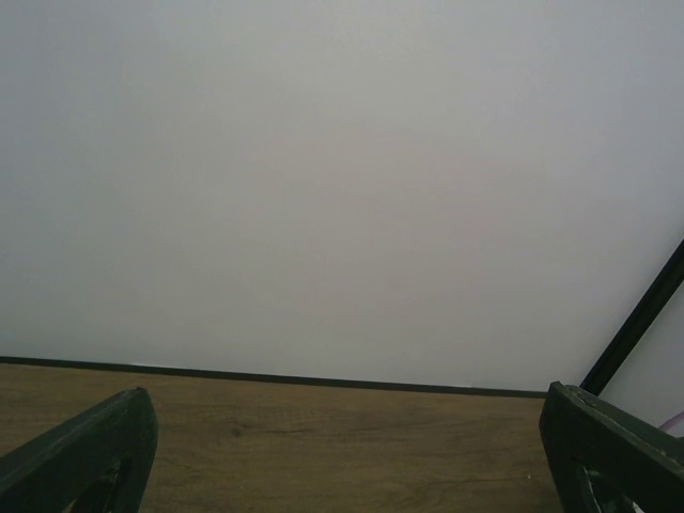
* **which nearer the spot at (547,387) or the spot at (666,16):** The spot at (666,16)
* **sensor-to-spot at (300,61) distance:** 460 millimetres
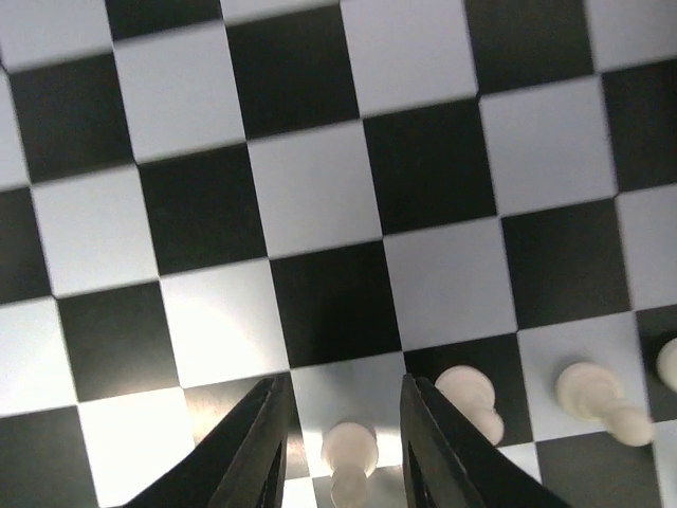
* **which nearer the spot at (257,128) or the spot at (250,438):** The spot at (250,438)
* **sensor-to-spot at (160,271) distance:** 115 millimetres
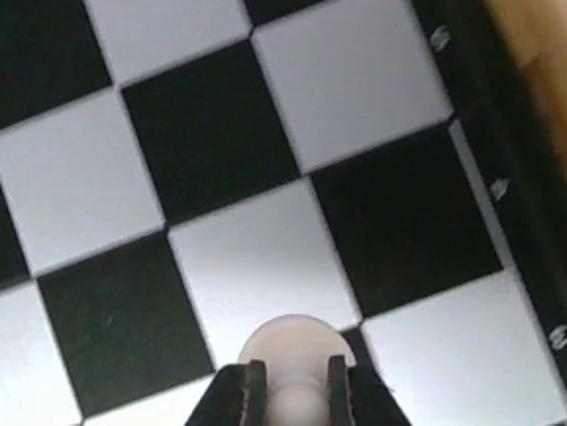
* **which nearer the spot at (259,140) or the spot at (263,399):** The spot at (263,399)
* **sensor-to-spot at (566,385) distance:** 156 millimetres
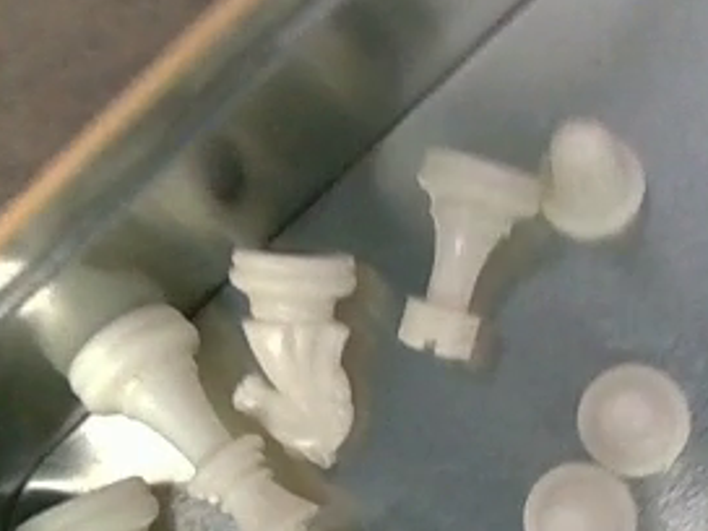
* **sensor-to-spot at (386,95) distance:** 151 millimetres
